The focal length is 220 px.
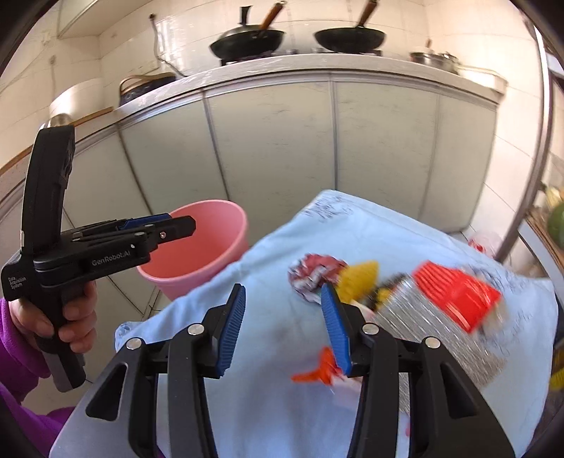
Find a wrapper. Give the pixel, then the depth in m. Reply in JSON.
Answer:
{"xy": [317, 277], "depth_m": 0.216}

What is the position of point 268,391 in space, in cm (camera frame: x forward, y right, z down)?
(17.0, -1.5, 15.5)

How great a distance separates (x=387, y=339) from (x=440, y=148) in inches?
34.00

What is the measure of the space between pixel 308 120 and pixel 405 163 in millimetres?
387

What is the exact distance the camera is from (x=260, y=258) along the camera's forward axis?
0.30 m

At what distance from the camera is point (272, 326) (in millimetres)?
228

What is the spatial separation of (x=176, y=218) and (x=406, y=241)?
1.000ft

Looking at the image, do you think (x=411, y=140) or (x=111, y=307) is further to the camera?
(x=411, y=140)

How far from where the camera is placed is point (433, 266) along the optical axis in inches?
6.59

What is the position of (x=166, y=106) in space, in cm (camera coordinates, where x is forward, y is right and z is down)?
(55.7, -39.0, -42.1)

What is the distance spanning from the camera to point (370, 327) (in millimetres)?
77

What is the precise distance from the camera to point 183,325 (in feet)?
0.75

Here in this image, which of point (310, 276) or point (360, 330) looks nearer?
point (360, 330)

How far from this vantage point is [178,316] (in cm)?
23.6

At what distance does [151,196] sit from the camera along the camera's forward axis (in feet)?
2.55

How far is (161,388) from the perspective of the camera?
0.537 feet

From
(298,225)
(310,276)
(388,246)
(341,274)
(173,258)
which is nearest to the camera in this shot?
(341,274)

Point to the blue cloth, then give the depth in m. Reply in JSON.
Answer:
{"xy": [282, 404], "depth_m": 0.157}

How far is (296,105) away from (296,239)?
0.47 m
